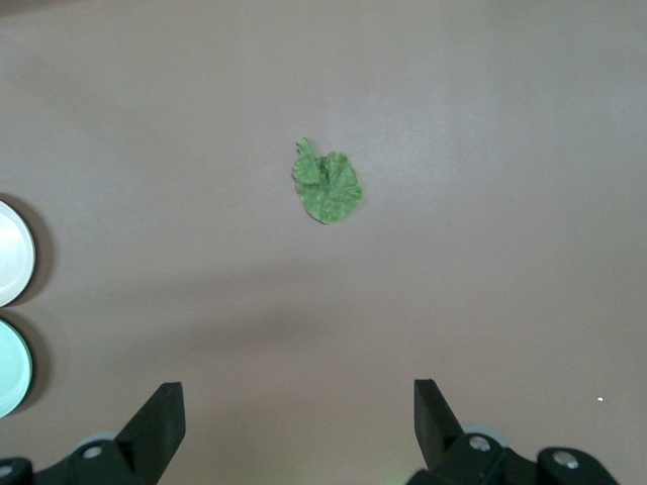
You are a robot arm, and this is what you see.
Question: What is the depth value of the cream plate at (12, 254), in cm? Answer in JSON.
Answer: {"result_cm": 64}

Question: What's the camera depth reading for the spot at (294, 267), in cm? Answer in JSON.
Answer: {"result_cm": 67}

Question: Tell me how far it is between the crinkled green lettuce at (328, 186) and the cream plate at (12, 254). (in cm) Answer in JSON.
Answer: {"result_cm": 54}

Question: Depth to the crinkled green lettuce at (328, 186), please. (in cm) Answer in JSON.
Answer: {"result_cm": 65}

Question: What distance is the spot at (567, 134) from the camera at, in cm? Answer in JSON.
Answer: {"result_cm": 65}

